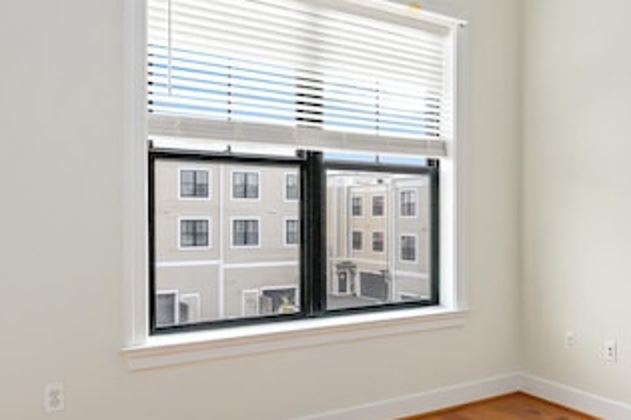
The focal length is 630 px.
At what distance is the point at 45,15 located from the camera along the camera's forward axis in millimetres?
2949

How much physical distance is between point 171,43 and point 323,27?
2.85ft

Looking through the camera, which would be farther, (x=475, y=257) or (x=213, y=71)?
(x=475, y=257)

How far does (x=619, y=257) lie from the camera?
11.7 ft

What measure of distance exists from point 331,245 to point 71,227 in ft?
4.64

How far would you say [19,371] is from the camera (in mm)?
2898

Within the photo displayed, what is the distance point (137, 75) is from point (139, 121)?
21 cm

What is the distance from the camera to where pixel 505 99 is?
4.26 m

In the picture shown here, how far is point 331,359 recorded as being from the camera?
3.61 m

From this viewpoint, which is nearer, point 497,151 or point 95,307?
point 95,307

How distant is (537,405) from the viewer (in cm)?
401

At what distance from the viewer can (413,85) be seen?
3963 mm

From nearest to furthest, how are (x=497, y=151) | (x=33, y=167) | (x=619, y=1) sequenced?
(x=33, y=167), (x=619, y=1), (x=497, y=151)

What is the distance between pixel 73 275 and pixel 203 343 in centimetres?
67

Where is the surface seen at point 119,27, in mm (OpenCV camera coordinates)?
(-867, -835, 3083)

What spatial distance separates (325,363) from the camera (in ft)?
11.8

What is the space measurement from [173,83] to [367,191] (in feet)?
4.38

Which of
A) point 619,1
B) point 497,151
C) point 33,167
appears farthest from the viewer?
point 497,151

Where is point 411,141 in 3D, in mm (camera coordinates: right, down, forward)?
(618, -436, 3949)

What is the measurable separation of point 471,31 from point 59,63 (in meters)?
2.47

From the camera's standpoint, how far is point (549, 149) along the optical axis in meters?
4.08

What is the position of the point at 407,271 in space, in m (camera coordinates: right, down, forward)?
(0.62, 0.40, 4.14)

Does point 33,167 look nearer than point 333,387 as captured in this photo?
Yes
